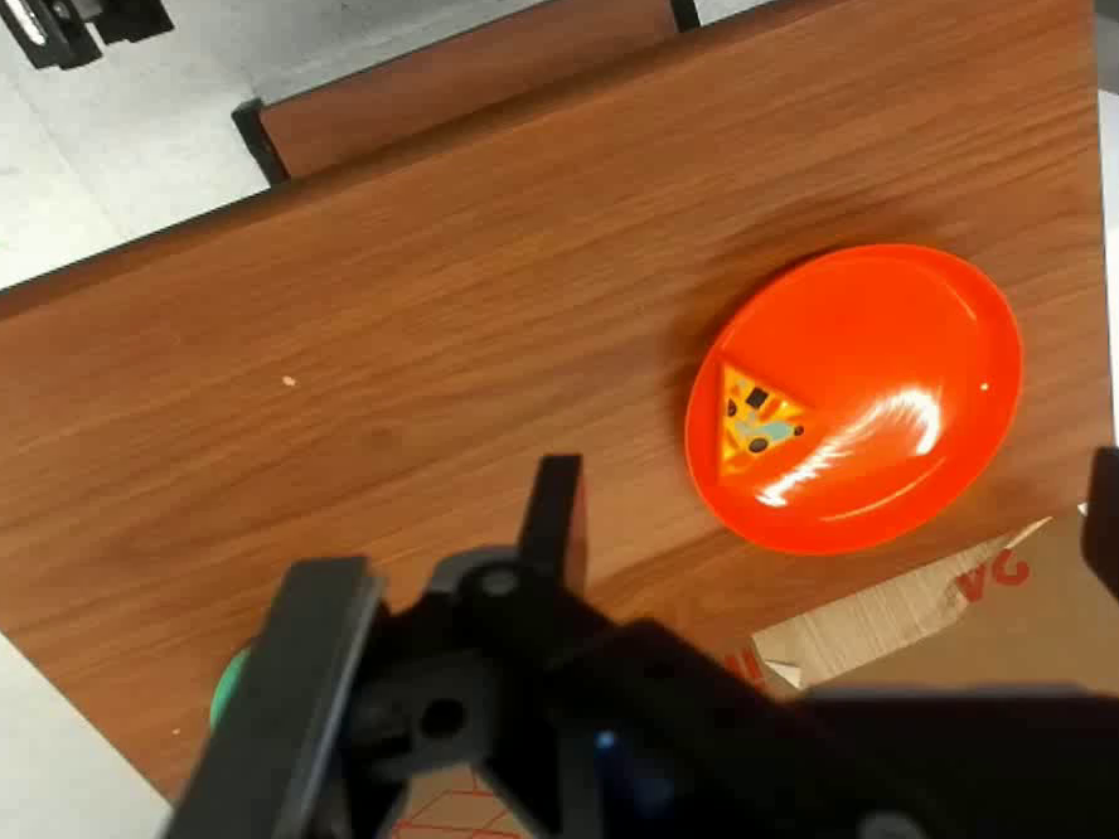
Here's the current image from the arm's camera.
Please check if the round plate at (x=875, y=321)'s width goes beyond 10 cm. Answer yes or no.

yes

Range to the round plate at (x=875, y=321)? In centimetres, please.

48.6 cm

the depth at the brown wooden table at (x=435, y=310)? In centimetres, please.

42.9 cm

